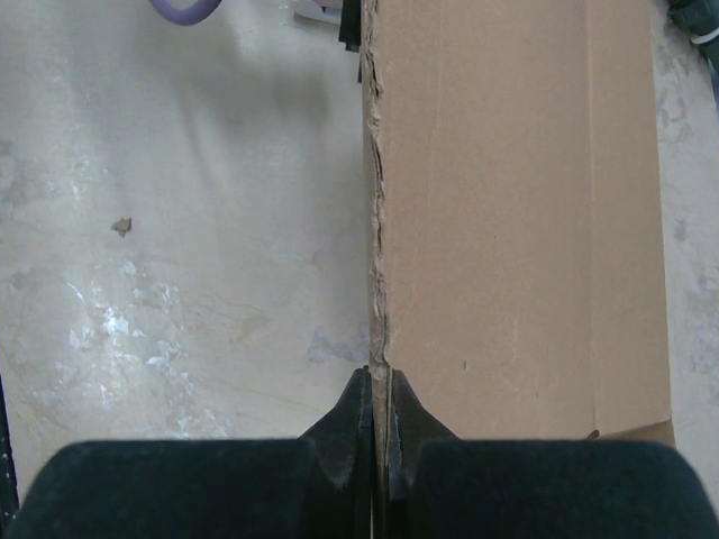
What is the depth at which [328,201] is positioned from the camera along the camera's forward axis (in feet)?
1.422

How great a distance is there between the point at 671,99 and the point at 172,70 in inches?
19.31

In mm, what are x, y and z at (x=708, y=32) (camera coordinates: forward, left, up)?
(466, -349, 238)

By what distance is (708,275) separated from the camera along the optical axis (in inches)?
19.19

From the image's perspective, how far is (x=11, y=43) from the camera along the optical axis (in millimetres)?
404

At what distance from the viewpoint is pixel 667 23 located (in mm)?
496

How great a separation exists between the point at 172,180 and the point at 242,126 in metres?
0.074

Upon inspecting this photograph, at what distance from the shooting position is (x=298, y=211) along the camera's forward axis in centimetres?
42.9

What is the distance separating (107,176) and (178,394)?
0.616ft

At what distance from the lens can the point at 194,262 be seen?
0.415m

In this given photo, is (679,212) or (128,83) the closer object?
(128,83)

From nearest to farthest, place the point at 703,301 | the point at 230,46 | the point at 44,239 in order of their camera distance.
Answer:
the point at 44,239 < the point at 230,46 < the point at 703,301

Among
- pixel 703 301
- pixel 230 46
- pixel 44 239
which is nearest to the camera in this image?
pixel 44 239

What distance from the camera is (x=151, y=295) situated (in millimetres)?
408

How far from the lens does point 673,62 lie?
49.5 cm

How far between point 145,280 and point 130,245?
31 mm

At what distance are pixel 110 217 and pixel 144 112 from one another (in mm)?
91

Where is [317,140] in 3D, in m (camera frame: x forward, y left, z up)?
(0.435, 0.037, 0.114)

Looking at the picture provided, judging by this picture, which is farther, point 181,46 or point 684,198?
point 684,198

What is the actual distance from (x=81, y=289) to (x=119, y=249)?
0.043 metres

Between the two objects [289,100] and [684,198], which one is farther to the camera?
[684,198]

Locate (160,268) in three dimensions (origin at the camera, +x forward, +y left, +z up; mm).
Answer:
(410, 164, 0)

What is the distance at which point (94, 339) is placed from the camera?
401 mm
